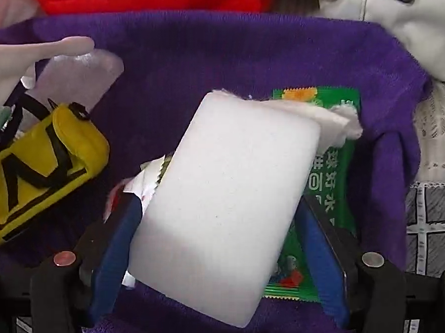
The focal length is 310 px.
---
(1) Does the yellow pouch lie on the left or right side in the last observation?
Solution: left
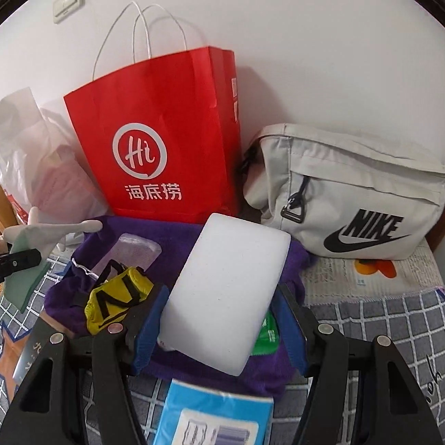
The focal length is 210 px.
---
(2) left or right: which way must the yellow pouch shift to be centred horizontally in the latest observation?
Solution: right
